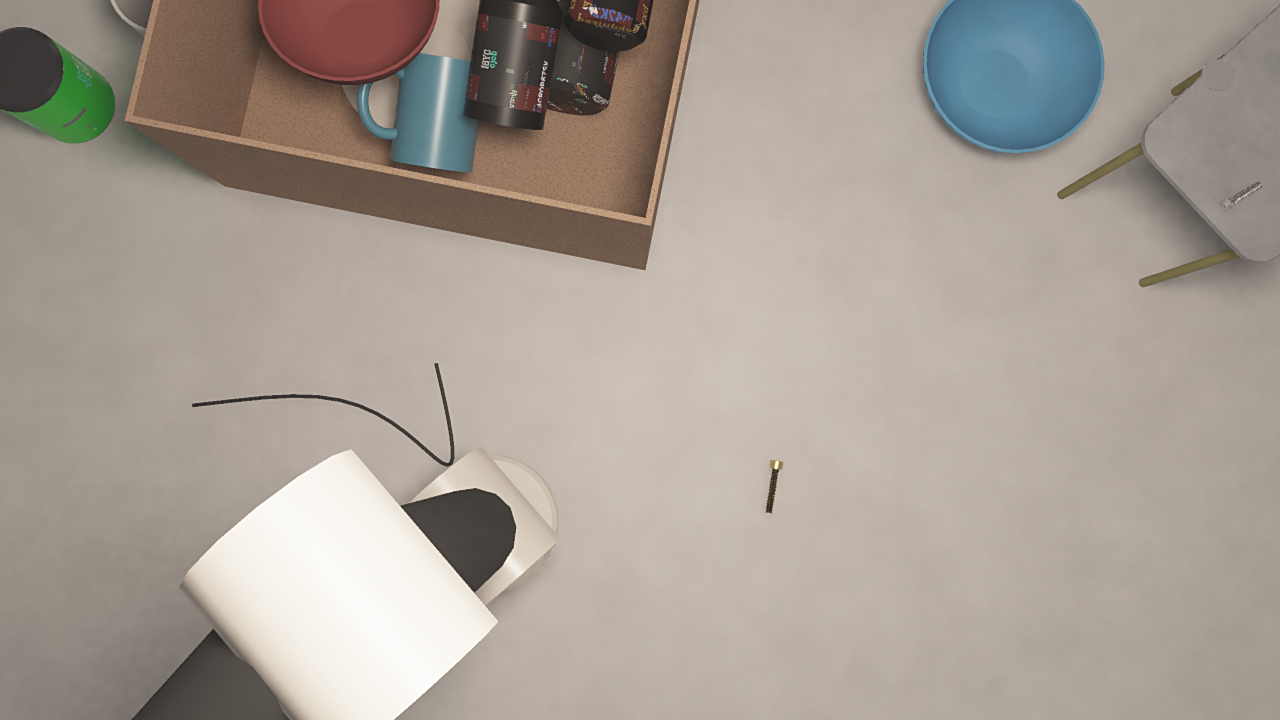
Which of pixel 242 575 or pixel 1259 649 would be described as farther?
pixel 1259 649

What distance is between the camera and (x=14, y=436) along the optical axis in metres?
1.076

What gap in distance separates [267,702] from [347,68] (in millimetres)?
647

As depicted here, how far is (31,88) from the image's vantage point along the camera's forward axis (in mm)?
989

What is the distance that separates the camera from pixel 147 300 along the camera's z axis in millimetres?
1087

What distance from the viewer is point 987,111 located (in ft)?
3.633

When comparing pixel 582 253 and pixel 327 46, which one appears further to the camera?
pixel 582 253

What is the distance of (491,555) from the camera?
771mm

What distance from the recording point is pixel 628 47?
39.51 inches

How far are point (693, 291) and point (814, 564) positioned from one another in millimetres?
275

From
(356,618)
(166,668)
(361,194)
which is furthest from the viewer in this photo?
(166,668)

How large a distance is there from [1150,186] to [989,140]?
16.4 cm

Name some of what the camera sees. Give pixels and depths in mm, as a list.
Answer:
- can (52, 87): 991 mm

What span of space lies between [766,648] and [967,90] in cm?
55.3

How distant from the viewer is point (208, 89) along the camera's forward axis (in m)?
1.005

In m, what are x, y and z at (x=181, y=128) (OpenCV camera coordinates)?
(-0.342, -0.173, 0.877)

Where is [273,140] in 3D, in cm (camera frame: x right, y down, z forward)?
(-34.2, -20.5, 109.7)

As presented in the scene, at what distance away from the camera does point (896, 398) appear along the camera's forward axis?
1090 millimetres
